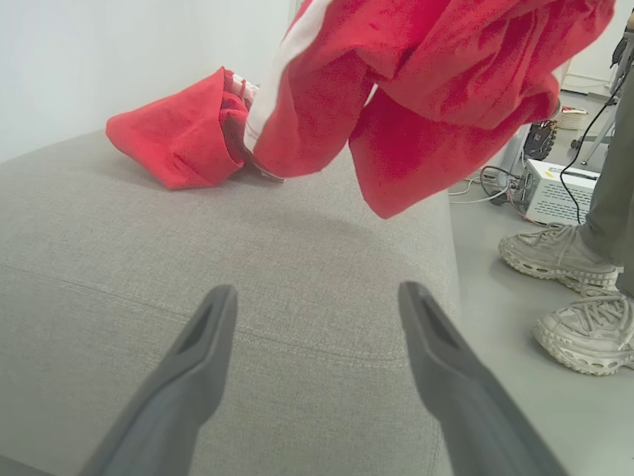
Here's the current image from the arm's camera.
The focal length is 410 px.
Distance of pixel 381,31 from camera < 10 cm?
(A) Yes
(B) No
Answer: (B)
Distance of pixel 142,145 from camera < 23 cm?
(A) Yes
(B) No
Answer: (B)
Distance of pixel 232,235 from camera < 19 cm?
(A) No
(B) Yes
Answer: (A)
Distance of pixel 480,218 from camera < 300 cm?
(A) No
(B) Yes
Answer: (B)
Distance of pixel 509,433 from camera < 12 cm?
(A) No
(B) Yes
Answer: (B)
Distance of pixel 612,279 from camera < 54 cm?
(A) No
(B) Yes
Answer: (A)
